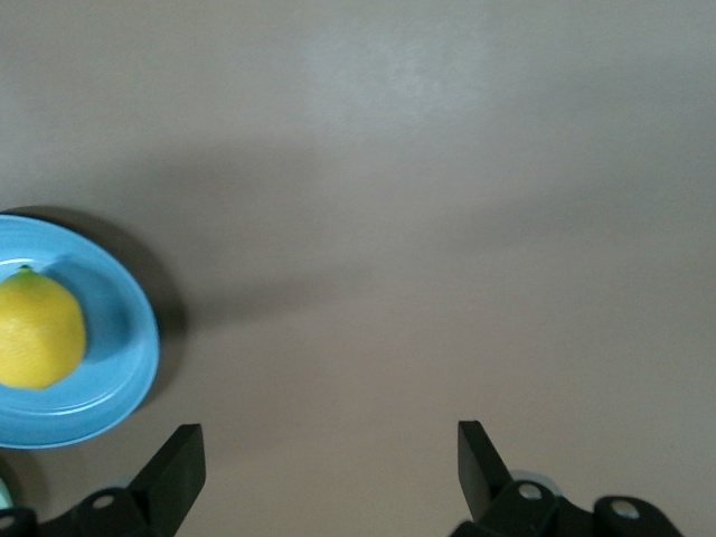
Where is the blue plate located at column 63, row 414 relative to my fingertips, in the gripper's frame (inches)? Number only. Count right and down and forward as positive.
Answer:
[-9.5, 3.4, 7.7]
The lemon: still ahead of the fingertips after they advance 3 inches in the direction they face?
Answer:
Yes.
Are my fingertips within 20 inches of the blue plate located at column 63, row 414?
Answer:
Yes.
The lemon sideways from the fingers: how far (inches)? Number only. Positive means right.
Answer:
-8.2
